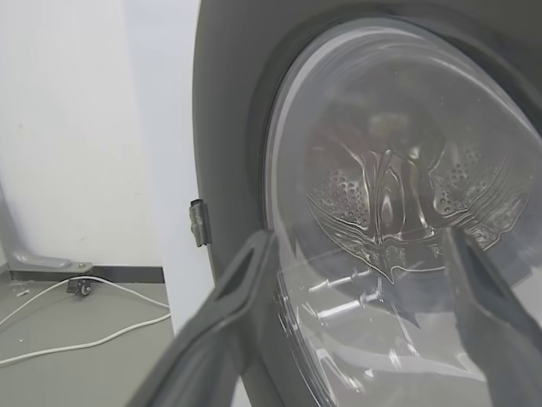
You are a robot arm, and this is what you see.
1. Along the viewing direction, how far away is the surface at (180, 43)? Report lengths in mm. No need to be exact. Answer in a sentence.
The surface at (180, 43) appears at a camera distance of 419 millimetres.
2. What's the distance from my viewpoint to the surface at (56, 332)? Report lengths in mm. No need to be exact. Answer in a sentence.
Along the camera's viewing axis, the surface at (56, 332) is 1094 millimetres out.
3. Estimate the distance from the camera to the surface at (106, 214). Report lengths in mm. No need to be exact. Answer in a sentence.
Looking through the camera, the surface at (106, 214) is about 1212 millimetres away.
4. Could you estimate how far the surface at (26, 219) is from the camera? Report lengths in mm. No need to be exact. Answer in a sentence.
The depth at the surface at (26, 219) is 1261 millimetres.
